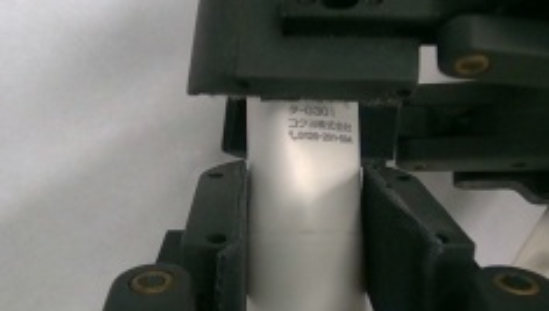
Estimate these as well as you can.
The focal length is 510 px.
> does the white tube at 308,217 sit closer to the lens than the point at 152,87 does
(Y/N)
Y.
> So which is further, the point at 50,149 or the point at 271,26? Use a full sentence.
Given the point at 50,149 and the point at 271,26, the farther one from the lens is the point at 50,149.
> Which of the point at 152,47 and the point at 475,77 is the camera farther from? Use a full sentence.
Given the point at 152,47 and the point at 475,77, the farther one from the lens is the point at 152,47.
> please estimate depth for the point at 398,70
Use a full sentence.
By my estimate, the point at 398,70 is 8.1 cm from the camera.
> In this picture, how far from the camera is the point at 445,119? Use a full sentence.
In this image, the depth of the point at 445,119 is roughly 12.7 cm.
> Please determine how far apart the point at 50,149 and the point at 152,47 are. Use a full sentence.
The straight-line distance between the point at 50,149 and the point at 152,47 is 4.3 cm.
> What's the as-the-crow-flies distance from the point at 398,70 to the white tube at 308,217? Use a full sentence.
Going straight from the point at 398,70 to the white tube at 308,217 covers 3.2 cm.
